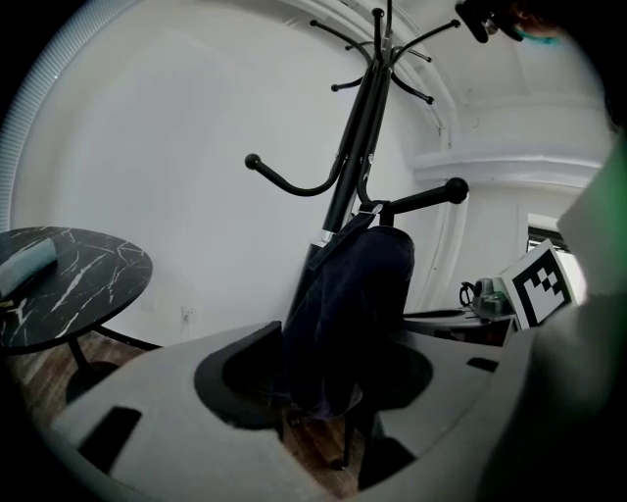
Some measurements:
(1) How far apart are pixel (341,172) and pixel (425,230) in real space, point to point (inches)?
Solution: The distance is about 57.8in.
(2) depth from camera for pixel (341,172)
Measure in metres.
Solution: The camera is 0.184m from pixel (341,172).
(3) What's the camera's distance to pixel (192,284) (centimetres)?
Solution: Close to 63.3cm.
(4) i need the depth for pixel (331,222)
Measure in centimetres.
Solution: Roughly 19.1cm from the viewpoint.
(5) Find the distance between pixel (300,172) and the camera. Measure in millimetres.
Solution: About 764mm from the camera.
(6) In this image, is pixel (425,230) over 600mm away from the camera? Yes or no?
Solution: Yes
